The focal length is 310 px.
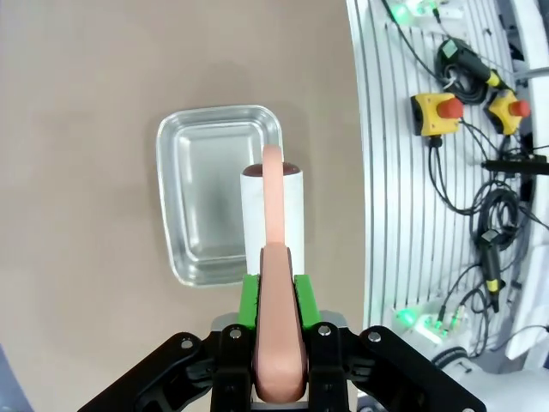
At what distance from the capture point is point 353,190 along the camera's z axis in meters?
0.393

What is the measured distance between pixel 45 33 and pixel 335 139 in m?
0.425

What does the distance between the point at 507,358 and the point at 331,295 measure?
82.3 cm

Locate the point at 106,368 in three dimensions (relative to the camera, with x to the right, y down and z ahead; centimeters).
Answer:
(-24.7, 23.3, 37.2)

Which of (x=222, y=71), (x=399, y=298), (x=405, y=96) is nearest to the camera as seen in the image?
(x=222, y=71)

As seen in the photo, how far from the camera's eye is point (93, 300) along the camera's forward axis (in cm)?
35.6

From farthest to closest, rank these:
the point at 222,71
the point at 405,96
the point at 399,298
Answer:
the point at 399,298
the point at 405,96
the point at 222,71

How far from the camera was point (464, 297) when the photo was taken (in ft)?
1.854

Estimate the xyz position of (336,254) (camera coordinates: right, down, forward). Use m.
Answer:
(0.082, 0.058, 0.403)

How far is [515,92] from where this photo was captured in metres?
0.595

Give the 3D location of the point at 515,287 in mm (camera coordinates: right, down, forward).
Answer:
(665, 212, 654)

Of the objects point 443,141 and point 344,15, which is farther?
point 443,141

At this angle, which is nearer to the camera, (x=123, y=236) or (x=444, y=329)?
(x=123, y=236)

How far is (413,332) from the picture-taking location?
0.594m

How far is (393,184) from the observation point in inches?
22.05

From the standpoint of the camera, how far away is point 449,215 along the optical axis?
1.951 feet

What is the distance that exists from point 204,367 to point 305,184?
303 mm

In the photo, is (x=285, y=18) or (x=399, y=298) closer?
(x=285, y=18)

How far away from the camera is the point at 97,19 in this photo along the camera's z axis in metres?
0.303

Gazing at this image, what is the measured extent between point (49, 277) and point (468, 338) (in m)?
0.793

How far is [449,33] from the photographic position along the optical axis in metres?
0.529

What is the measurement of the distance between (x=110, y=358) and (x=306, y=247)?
0.324 metres

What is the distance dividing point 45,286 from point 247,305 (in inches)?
14.90
